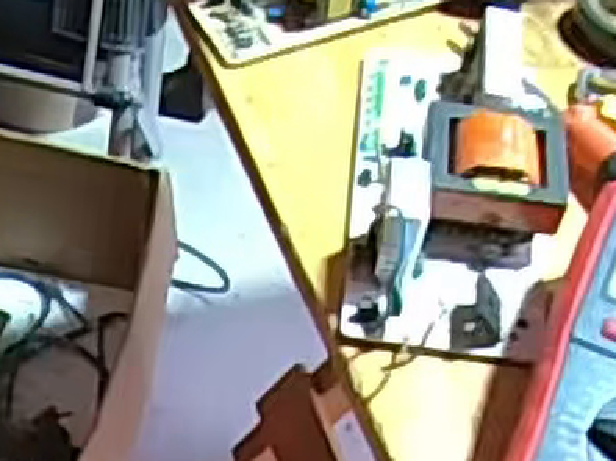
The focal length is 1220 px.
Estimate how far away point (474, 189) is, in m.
0.473
